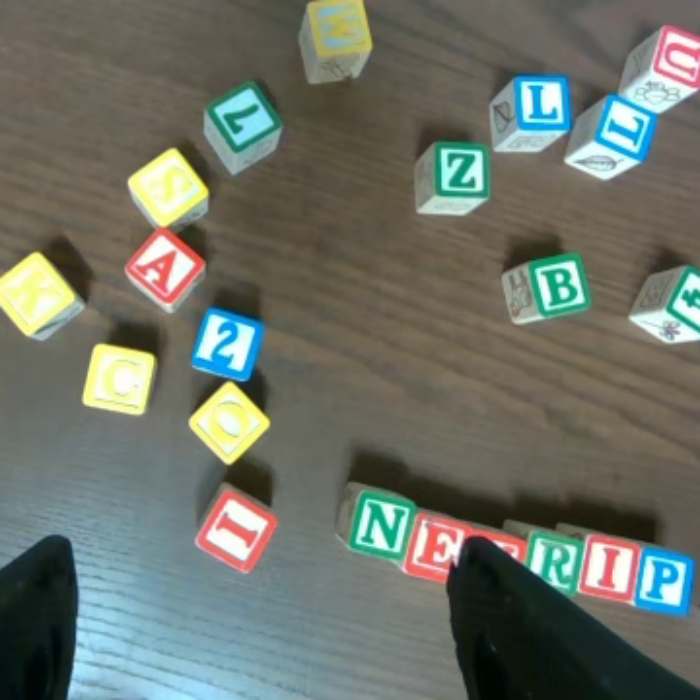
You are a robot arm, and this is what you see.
**Question:** Which object has less sideways clearance from the picture's left border, the green-framed cube @ x=240, y=117 or the yellowish cube @ x=35, y=298?
**Answer:** The yellowish cube.

**Question:** If the yellowish cube @ x=35, y=298 stays put and the green-framed cube @ x=240, y=117 is nudged so they touch, which way is the green-framed cube @ x=240, y=117 nudged, left or right, as the camera sees it?
**Answer:** Left.

**Question:** To slide the red-framed cube @ x=166, y=269 toward the centre of the photo, which side of it should I push, left or right?
**Answer:** Left.

